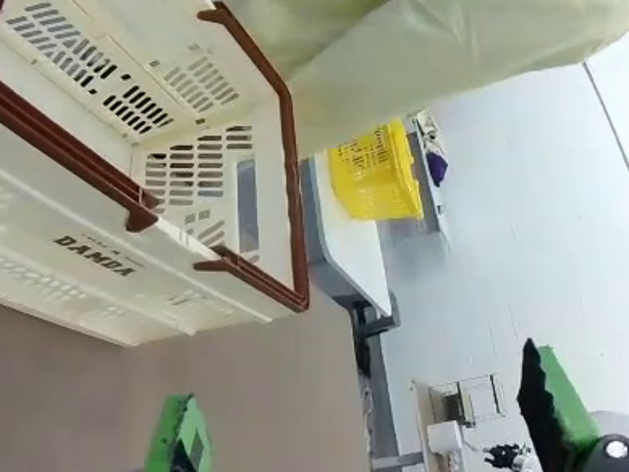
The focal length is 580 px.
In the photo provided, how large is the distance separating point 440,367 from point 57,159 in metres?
4.998

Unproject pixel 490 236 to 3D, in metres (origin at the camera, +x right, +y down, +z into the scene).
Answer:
(1.576, 0.002, 5.062)

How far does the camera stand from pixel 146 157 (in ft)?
2.206

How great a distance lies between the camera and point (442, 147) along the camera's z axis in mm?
5510

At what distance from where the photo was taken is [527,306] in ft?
15.510

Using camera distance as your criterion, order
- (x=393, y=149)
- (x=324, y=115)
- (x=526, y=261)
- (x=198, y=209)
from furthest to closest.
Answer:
(x=526, y=261) > (x=393, y=149) > (x=324, y=115) > (x=198, y=209)

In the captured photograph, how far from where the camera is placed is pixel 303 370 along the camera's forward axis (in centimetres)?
101.5

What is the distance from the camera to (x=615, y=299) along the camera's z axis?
171.81 inches

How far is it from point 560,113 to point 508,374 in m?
2.421

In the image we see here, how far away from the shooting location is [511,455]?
9.251 feet

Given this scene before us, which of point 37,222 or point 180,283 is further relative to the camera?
point 180,283

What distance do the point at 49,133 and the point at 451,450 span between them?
3.109m

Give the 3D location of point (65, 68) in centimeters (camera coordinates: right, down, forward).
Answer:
(-25.2, -17.0, 53.9)

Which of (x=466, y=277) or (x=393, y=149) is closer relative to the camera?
(x=393, y=149)

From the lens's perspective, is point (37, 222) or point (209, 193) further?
point (209, 193)

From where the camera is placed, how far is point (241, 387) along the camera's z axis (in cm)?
79.0

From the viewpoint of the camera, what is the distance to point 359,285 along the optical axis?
5.198ft

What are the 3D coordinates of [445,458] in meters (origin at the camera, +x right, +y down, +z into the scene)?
(0.698, 1.192, 2.922)

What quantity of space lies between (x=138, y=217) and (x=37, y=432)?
9.45 inches

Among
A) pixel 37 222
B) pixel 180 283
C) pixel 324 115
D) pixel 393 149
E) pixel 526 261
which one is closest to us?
pixel 37 222

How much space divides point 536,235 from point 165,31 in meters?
4.824

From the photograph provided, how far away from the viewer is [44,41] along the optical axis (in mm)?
499

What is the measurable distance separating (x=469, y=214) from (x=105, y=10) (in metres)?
5.005
